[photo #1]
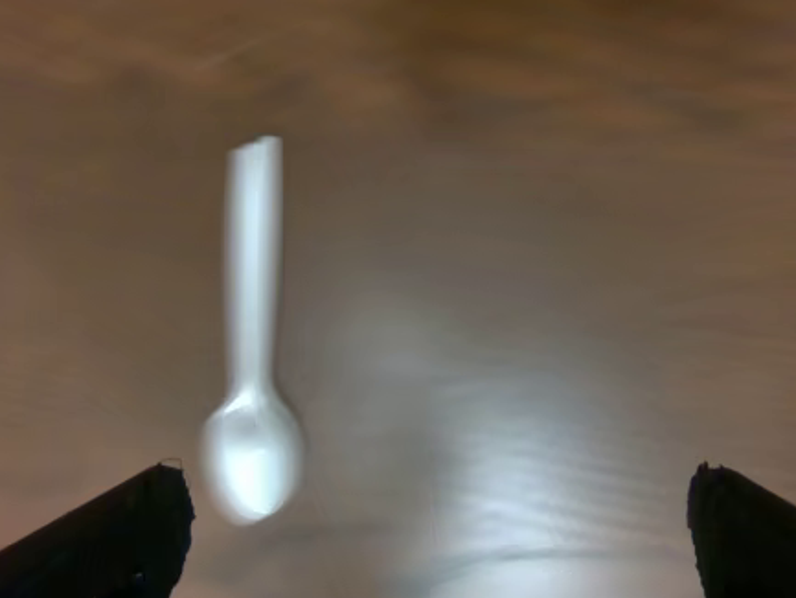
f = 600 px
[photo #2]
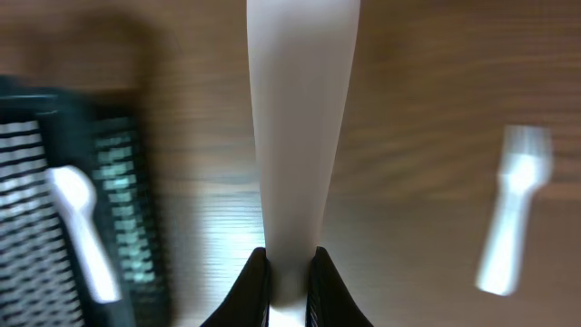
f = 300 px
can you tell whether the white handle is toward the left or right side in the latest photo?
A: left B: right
B

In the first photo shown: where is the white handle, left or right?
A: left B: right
A

